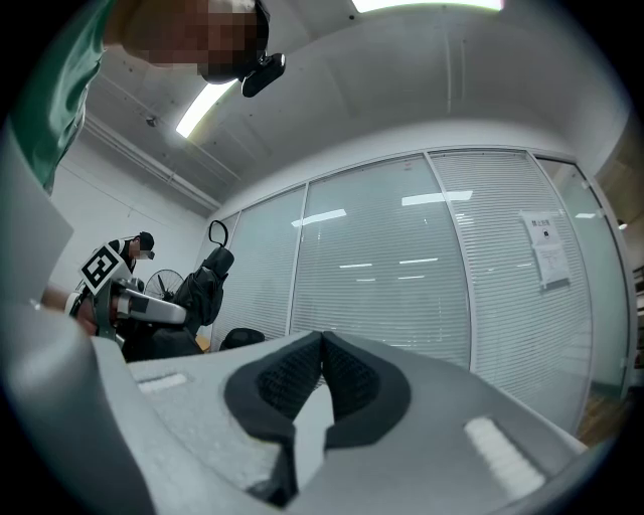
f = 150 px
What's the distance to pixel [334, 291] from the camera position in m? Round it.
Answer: Approximately 1.0 metres
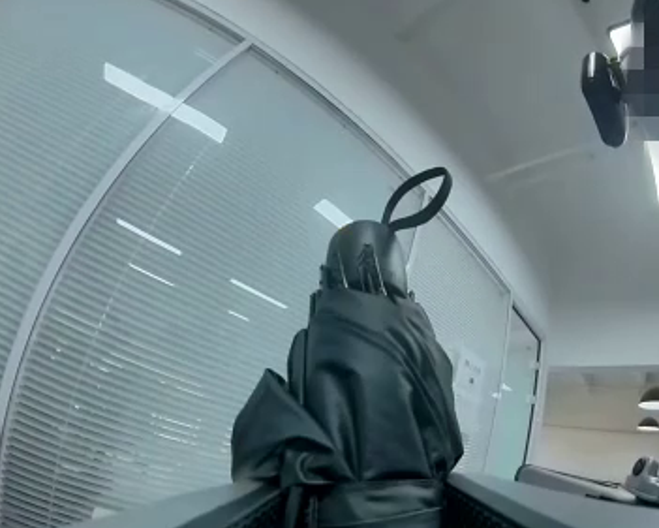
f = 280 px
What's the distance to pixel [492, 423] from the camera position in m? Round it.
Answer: Approximately 1.5 metres
